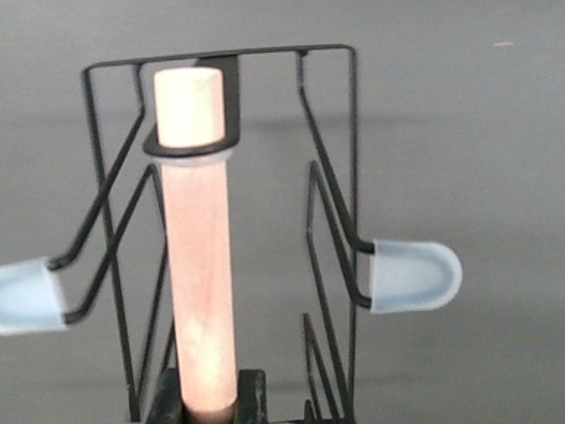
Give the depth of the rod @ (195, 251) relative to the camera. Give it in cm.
about 12.6 cm
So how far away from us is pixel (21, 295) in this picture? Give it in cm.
about 14.8 cm
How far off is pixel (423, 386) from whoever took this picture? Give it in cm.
about 52.5 cm
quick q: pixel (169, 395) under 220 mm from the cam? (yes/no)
yes
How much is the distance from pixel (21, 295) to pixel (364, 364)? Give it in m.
about 0.413 m
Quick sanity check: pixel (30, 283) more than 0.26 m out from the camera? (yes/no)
no
